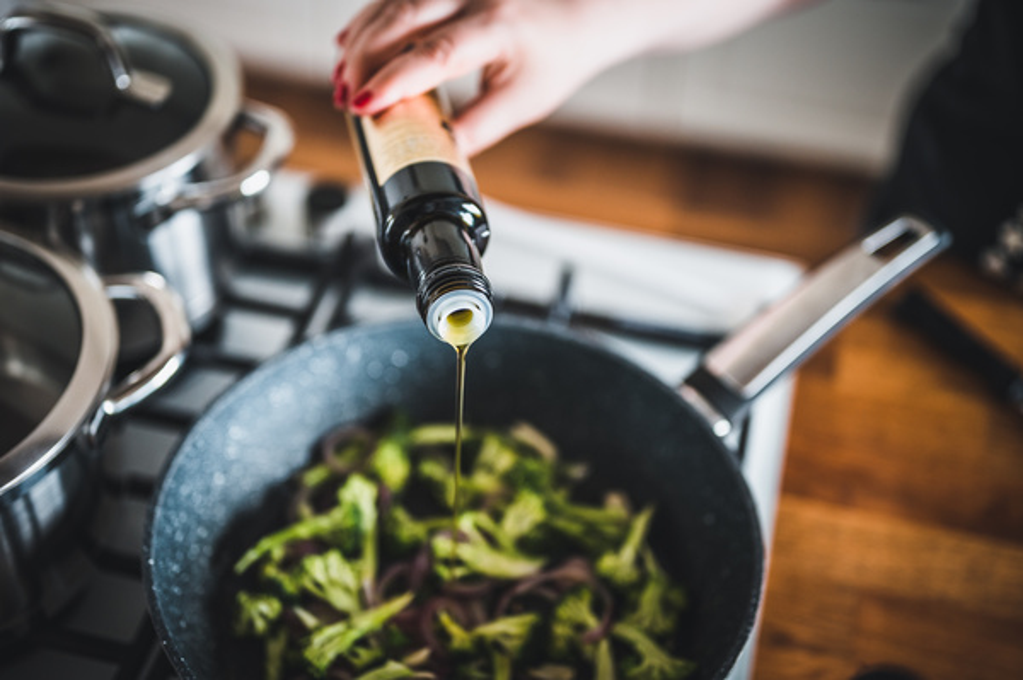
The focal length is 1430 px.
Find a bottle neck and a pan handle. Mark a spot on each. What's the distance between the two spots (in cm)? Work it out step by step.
Bottle neck: pixel (449, 282), depth ≈ 57.6 cm
Pan handle: pixel (805, 319), depth ≈ 72.9 cm
Difference in the image plane ≈ 17.6 cm
Depth difference = 72.9 - 57.6 = 15.3 cm
Straight-line distance = sqrt(difference in the image plane^2 + depth difference^2) = sqrt(17.6^2 + 15.3^2) = 23.3 cm
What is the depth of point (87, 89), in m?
0.786
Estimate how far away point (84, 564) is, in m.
0.697
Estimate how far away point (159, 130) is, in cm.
77.3
